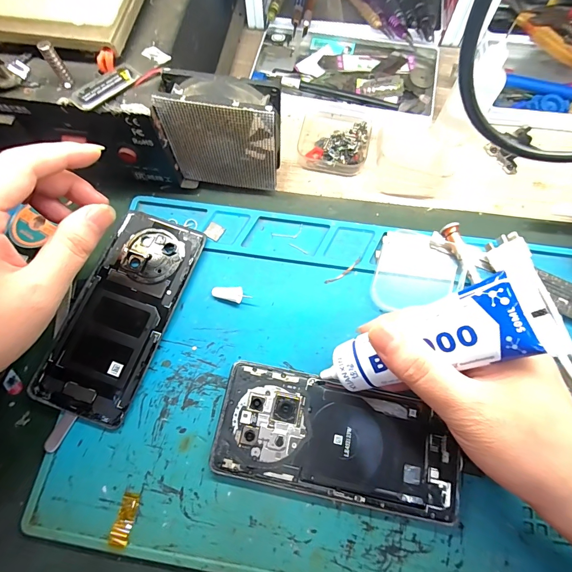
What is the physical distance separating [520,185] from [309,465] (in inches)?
11.51

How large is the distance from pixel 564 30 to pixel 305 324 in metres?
0.373

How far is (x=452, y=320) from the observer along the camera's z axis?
0.177 metres

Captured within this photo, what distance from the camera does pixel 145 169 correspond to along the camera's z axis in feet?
0.895

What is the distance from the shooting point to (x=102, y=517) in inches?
8.47

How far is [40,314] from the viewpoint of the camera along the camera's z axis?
0.578 feet

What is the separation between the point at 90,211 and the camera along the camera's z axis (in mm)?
194

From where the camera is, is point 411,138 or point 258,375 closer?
point 258,375

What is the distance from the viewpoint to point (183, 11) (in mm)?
248

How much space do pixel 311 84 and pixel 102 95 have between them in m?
0.201

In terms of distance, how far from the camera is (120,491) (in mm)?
221

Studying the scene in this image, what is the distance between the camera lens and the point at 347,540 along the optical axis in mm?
210

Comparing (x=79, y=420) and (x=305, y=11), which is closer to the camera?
(x=79, y=420)

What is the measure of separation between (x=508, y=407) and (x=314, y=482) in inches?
4.83

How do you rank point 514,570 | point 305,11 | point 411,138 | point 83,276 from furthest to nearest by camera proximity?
point 305,11, point 411,138, point 83,276, point 514,570

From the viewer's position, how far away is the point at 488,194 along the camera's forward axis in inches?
11.71

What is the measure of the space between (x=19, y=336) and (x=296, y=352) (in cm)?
16.4

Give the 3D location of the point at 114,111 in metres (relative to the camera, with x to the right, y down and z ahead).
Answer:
(-0.110, -0.112, 0.217)

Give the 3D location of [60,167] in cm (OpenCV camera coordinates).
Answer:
(-12.4, -6.5, 18.7)

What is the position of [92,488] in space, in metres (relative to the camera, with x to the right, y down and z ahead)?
(-0.126, 0.132, 0.222)

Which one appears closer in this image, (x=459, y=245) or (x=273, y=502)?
(x=273, y=502)

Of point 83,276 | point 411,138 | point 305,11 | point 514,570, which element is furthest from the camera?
point 305,11

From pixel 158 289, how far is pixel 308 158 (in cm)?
17.4
